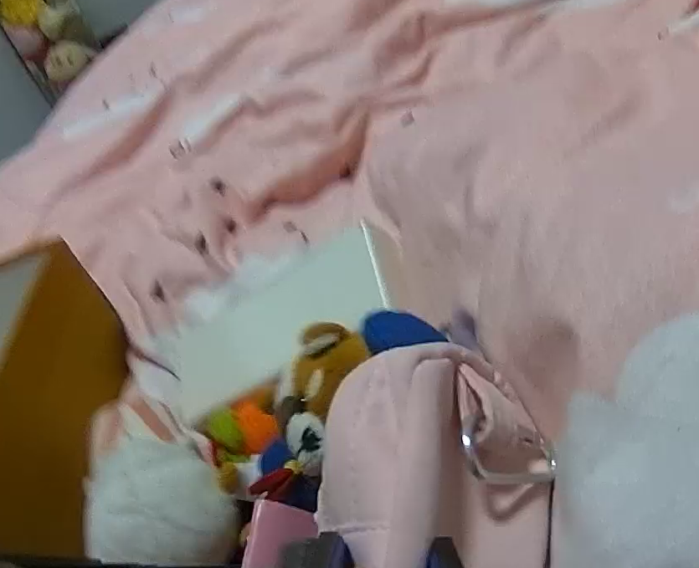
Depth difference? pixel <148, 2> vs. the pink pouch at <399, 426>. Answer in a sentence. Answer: Pixel <148, 2> is farther from the camera than the pink pouch at <399, 426> by 1830 mm.
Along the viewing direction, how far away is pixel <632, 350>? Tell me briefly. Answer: Pixel <632, 350> sits 158 mm from the camera.
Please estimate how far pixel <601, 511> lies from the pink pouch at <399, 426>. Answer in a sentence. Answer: A string stretched from pixel <601, 511> to the pink pouch at <399, 426> would measure 59 mm.
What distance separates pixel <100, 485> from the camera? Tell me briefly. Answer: The camera sees pixel <100, 485> at a depth of 285 mm.
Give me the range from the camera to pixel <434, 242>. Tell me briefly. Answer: Looking through the camera, pixel <434, 242> is about 294 mm away.
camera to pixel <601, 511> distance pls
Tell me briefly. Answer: The picture puts pixel <601, 511> at a depth of 144 mm.
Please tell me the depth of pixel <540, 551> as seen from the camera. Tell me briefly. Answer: Pixel <540, 551> lies at roughly 143 mm from the camera.
